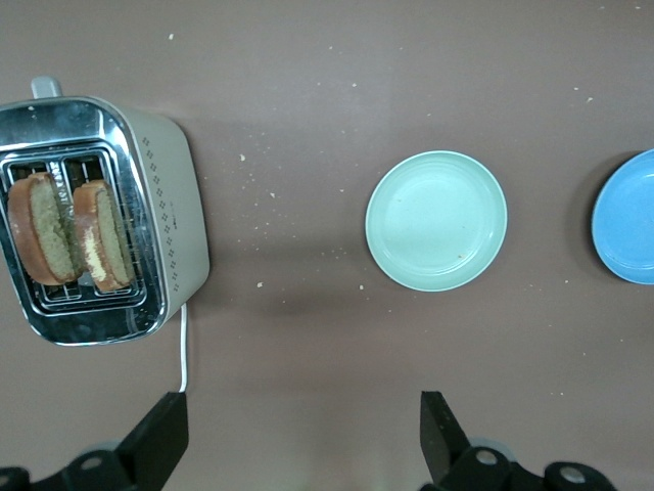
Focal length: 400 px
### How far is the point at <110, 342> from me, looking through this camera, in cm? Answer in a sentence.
In this image, the depth of the point at <110, 342> is roughly 41.9 cm.

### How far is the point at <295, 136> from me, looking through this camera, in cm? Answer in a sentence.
In this image, the depth of the point at <295, 136> is roughly 54.6 cm.

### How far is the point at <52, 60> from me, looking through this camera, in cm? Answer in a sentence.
In this image, the depth of the point at <52, 60> is roughly 51.9 cm.

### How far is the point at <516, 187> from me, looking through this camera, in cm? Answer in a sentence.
In this image, the depth of the point at <516, 187> is roughly 56.6 cm.

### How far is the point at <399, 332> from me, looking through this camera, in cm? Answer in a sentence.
In this image, the depth of the point at <399, 332> is roughly 61.3 cm.

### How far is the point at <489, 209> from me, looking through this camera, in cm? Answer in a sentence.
In this image, the depth of the point at <489, 209> is roughly 56.0 cm.

